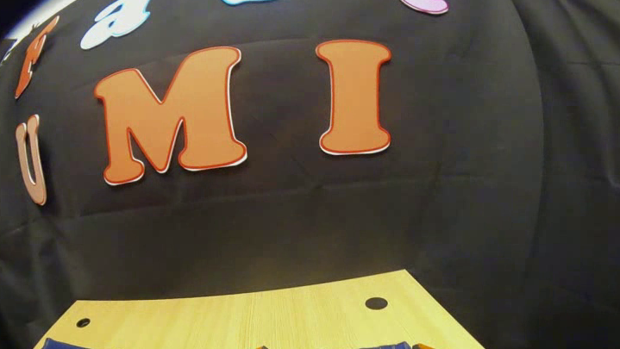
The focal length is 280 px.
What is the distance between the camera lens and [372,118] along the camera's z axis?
58.4 centimetres

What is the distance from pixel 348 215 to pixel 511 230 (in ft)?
1.47

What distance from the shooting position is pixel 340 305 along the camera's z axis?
0.54 metres

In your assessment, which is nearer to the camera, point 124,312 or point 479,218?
point 124,312

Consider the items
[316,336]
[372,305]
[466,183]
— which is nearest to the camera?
[316,336]

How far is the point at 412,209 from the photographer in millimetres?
643

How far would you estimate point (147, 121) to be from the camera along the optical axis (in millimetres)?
510

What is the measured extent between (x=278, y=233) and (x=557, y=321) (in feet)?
2.57

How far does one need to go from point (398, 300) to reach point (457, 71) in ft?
2.17

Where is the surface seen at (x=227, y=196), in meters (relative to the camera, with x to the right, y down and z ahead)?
(-0.176, 0.047, 0.569)

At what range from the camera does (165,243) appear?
1.862ft

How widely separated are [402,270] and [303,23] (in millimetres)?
750

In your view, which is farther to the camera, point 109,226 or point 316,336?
point 109,226

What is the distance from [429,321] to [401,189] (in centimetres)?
34.7

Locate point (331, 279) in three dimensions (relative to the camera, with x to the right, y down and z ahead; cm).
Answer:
(5.3, 30.0, 65.0)

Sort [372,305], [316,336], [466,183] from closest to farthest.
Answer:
[316,336] → [372,305] → [466,183]

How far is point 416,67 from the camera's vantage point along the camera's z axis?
0.58 metres

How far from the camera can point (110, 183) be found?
1.701ft

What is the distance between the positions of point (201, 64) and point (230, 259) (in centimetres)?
50.3

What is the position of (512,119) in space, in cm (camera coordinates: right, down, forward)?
(52.7, -20.3, 58.7)

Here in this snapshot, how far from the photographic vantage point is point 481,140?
63.0cm

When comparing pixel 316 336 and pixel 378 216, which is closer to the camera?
pixel 316 336

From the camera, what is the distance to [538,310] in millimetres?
458
